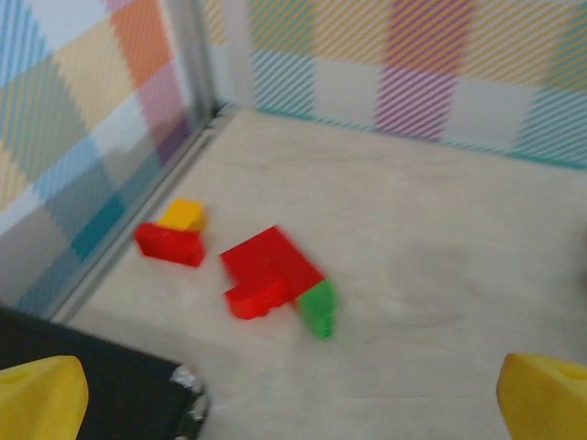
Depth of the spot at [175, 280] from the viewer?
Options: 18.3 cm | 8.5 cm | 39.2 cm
39.2 cm
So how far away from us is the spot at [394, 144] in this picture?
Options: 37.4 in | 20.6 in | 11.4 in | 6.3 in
20.6 in
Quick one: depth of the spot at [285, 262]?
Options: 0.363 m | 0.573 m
0.363 m
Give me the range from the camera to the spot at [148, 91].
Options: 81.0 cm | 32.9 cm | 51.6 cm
51.6 cm
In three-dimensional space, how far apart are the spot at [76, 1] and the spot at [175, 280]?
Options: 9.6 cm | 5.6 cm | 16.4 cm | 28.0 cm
28.0 cm
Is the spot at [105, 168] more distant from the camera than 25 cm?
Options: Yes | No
Yes
